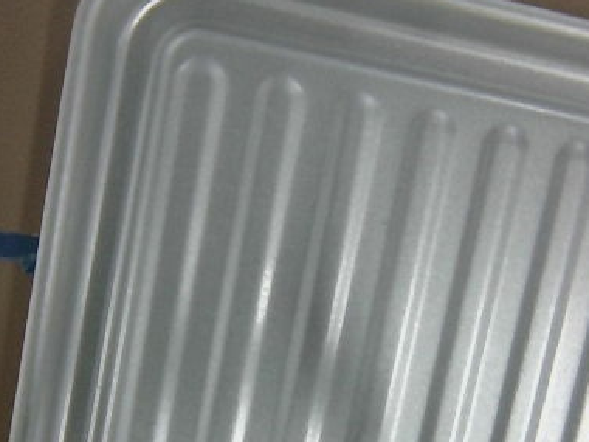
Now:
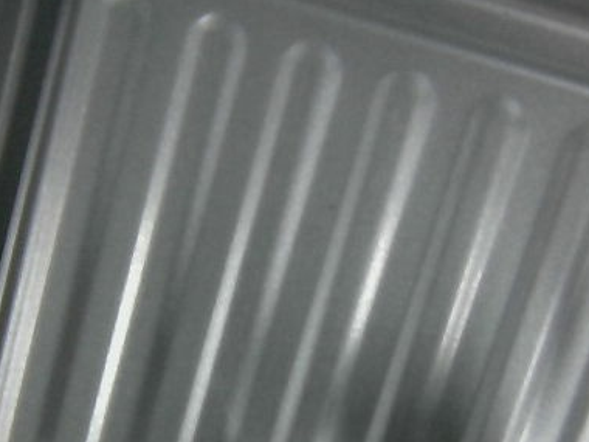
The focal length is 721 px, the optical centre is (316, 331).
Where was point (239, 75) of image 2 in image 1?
[301, 122]
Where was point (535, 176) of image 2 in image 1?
[538, 184]
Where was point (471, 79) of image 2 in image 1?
[484, 113]
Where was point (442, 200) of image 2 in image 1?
[470, 209]
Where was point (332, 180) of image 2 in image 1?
[383, 201]
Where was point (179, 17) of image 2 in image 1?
[247, 79]
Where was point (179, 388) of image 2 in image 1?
[271, 386]
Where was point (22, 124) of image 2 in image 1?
[119, 177]
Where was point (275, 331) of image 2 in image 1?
[347, 328]
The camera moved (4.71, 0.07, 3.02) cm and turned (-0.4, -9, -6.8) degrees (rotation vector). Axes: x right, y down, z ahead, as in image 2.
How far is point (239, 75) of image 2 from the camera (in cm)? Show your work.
In image 1: (301, 122)
Lens distortion: small
Without the rotation = (301, 122) rotated by (0.4, 9, 6.8) degrees = (440, 120)
Shift in x = 440 − 239 = 201 px
Pixels from centre = 440 − 316 = 124 px
Depth = (focal length × move right − pixels from centre × move ahead) ÷ shift = (721 × 4.71 − 124 × 3.02) ÷ 201 = (3395.91 − 374.48) ÷ 201 = 3021.43 ÷ 201 = 15.0 cm
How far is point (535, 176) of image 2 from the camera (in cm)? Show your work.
In image 1: (538, 184)
Lens distortion: small
Without the rotation = (538, 184) rotated by (0.4, 9, 6.8) degrees = (687, 205)
Shift in x = 687 − 535 = 152 px
Pixels from centre = 687 − 316 = 371 px
Depth = (focal length × move right − pixels from centre × move ahead) ÷ shift = (721 × 4.71 − 371 × 3.02) ÷ 152 = (3395.91 − 1120.42) ÷ 152 = 2275.49 ÷ 152 = 15.0 cm
